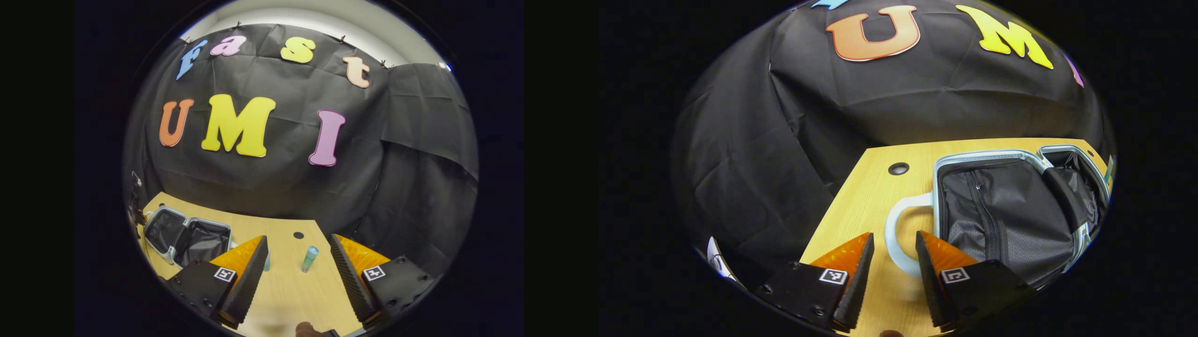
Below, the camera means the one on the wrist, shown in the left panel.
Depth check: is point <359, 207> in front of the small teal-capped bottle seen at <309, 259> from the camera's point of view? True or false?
False.

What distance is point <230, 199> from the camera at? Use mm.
That's 782 millimetres.

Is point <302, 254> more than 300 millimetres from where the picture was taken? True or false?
True.

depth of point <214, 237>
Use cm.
About 53.8 centimetres from the camera.

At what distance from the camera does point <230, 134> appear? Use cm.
Close to 67.0 centimetres.

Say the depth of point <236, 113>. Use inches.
Maybe 25.6 inches.

